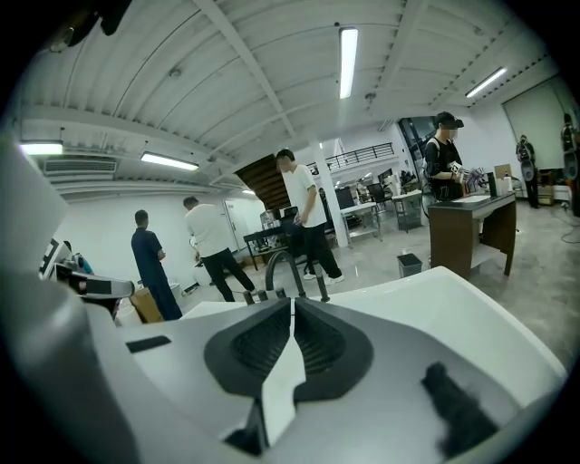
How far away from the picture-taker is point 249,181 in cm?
416.0

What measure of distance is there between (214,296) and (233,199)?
4.060 m

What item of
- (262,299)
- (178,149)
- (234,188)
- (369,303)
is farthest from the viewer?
(234,188)

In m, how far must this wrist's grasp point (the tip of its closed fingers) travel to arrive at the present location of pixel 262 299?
0.622

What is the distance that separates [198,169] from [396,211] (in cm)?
493.5

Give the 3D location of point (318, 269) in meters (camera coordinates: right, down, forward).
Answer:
(0.104, 0.158, 0.544)

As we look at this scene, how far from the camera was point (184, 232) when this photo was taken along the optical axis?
122.15 inches

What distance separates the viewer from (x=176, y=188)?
2.723 metres

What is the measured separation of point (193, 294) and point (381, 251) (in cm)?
397.3

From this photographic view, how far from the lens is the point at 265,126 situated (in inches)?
93.33

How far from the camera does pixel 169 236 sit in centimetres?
269.5

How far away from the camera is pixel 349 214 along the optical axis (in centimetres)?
286.0

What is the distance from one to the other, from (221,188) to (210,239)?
10.997 ft

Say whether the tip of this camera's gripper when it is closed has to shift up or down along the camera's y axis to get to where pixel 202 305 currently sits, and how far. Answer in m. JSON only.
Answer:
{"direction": "down", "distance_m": 0.480}

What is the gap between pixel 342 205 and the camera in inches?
125.12

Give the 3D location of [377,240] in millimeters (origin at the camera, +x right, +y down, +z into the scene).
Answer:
(1790, 199, 2642)

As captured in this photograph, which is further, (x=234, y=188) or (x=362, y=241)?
(x=234, y=188)

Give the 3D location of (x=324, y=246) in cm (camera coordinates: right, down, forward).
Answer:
(38.5, 18.1, 163.6)

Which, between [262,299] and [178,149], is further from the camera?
[178,149]

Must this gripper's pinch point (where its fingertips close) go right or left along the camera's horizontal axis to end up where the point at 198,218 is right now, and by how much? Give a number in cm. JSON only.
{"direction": "left", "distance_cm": 115.7}

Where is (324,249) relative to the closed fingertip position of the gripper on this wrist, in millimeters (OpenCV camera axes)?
(393, 172, 1530)

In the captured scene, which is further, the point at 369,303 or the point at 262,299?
the point at 262,299

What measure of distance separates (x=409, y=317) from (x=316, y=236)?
129.9 centimetres

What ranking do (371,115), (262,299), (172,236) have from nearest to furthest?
(262,299) → (371,115) → (172,236)

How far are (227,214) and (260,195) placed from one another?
4.775ft

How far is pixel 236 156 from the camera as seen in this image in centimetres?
314.8

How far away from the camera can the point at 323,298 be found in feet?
1.859
